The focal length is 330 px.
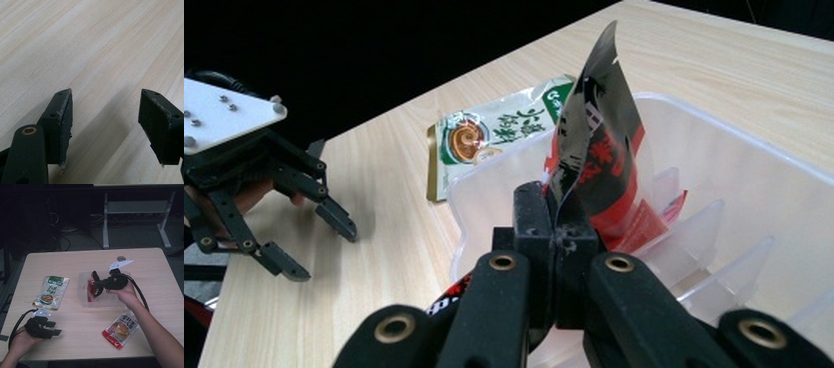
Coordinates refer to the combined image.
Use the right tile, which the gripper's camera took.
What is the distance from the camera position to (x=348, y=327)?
237 mm

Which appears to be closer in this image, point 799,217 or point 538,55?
point 799,217

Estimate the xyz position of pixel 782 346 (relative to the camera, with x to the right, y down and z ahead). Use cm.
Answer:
(4.1, 2.4, 4.9)

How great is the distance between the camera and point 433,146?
13.85 inches

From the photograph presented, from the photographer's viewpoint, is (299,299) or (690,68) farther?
(690,68)

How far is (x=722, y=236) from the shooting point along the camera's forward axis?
0.169m

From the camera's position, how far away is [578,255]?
0.248 feet

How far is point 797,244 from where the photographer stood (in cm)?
13.4

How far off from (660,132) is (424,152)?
25.3 cm

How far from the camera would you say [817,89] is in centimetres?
27.6

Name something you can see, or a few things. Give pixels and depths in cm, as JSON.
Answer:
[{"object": "ribbed tray", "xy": [737, 175], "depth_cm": 14.8}, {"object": "red-black packet", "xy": [598, 154], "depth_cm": 9.0}]

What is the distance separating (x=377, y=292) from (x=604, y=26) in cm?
43.8

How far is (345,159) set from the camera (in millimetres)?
401

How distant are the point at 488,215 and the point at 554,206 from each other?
101 mm

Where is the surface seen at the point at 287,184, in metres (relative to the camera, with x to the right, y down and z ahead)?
(-0.180, 0.001, 0.270)

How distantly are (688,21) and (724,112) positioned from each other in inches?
7.82

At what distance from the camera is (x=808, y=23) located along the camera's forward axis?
3.327ft

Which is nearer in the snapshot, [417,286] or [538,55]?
[417,286]
